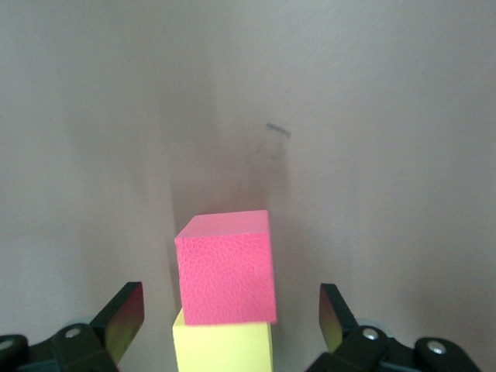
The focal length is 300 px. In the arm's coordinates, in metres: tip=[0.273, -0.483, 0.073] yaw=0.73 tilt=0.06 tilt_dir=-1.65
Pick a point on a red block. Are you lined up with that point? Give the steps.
Red block: at (226, 266)
Going straight down, the gripper lands at: (234, 287)
Offset right in the picture ≈ -0.004 m
Offset up in the picture ≈ 0.013 m
Picture right, in the arm's axes = (cos(yaw), sin(yaw)) = (cos(0.73), sin(0.73)) = (0.745, 0.667)
Picture up, in the arm's axes = (-sin(yaw), cos(yaw)) = (-0.667, 0.745)
Move = offset right × picture right + offset up × picture up = -0.004 × (0.745, 0.667) + 0.013 × (-0.667, 0.745) = (-0.012, 0.007) m
Target = tip + move = (0.273, -0.483) + (-0.012, 0.007) = (0.261, -0.476) m
Distance to move = √((-0.012)² + 0.007²) = 0.014 m
Lined up (within 0.02 m)? 0.014 < 0.02, so yes
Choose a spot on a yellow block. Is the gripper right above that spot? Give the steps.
Yellow block: at (223, 349)
Going straight down, the gripper lands at: (234, 287)
Offset right in the picture ≈ -0.008 m
Offset up in the picture ≈ -0.044 m
Picture right, in the arm's axes = (cos(yaw), sin(yaw)) = (cos(0.73), sin(0.73)) = (0.745, 0.667)
Picture up, in the arm's axes = (-sin(yaw), cos(yaw)) = (-0.667, 0.745)
Move = offset right × picture right + offset up × picture up = -0.008 × (0.745, 0.667) + (-0.044) × (-0.667, 0.745) = (0.023, -0.038) m
Target = tip + move = (0.273, -0.483) + (0.023, -0.038) = (0.296, -0.521) m
Distance to move = √(0.023² + (-0.038)²) = 0.044 m
Lined up (within 0.02 m)? 0.044 ≥ 0.02, so no
